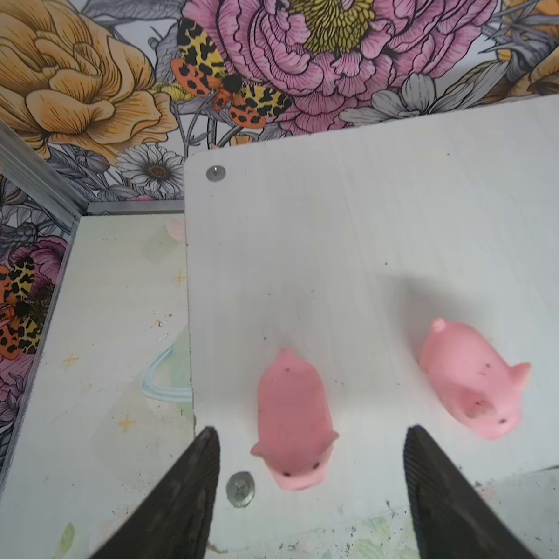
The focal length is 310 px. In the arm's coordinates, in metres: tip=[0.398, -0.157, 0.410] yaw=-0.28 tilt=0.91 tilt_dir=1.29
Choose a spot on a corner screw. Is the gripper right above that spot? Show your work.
Corner screw: at (241, 486)
Going straight down, the gripper lands at: (311, 446)
Offset right in the picture: about -0.030 m
Offset up in the picture: about -0.014 m
Picture right, in the arm's axes = (cos(yaw), sin(yaw)) = (cos(-0.28), sin(-0.28)) = (0.961, -0.276)
Picture up, in the arm's axes = (-sin(yaw), cos(yaw)) = (0.276, 0.961)
Move = offset right * picture right + offset up * picture up = -0.030 * (0.961, -0.276) + (-0.014) * (0.276, 0.961) = (-0.033, -0.005) m
Goal = tip + move = (0.398, -0.157) + (-0.033, -0.005) = (0.365, -0.162) m
Distance to move = sqrt((-0.033)^2 + (-0.005)^2) = 0.033 m
Lined up (within 0.02 m)? 0.033 >= 0.02, so no
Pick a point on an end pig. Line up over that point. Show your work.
End pig: at (292, 411)
Going straight down, the gripper lands at: (311, 446)
Offset right in the picture: about -0.007 m
Offset up in the picture: about 0.011 m
Picture right, in the arm's axes = (cos(yaw), sin(yaw)) = (cos(-0.28), sin(-0.28)) = (0.961, -0.276)
Picture up, in the arm's axes = (-sin(yaw), cos(yaw)) = (0.276, 0.961)
Move = offset right * picture right + offset up * picture up = -0.007 * (0.961, -0.276) + 0.011 * (0.276, 0.961) = (-0.004, 0.013) m
Goal = tip + move = (0.398, -0.157) + (-0.004, 0.013) = (0.394, -0.144) m
Distance to move = sqrt((-0.004)^2 + 0.013^2) = 0.014 m
Lined up before moving (within 0.02 m)? 0.014 < 0.02, so yes
